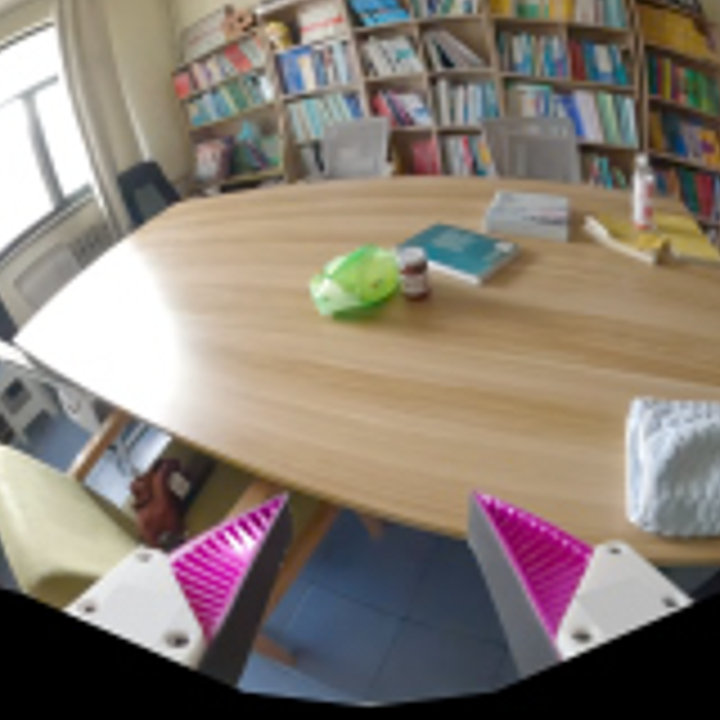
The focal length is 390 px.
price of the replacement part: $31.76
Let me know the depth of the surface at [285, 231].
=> 117.0 centimeters.
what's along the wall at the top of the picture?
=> shelves full of books
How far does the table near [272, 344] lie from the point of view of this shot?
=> 72.9 centimeters.
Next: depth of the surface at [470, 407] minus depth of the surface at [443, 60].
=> -115.5 centimeters.
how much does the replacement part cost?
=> $31.76
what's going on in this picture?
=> a two-fingered gripper is facing a big wooden table with a few items on it, in a room with full bookshelves along the back and a window on the left.
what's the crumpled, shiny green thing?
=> looks like a plastic bag or wrapper
